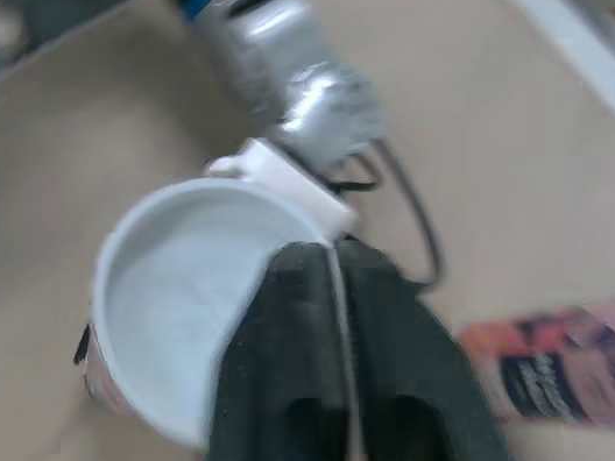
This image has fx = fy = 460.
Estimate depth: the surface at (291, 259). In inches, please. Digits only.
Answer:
3.3
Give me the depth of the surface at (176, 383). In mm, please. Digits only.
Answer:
96
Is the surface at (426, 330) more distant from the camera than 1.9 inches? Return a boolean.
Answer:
true
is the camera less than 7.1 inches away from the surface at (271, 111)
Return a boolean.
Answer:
false
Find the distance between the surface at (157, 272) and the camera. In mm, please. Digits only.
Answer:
102
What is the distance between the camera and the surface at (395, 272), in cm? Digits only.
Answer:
8.0
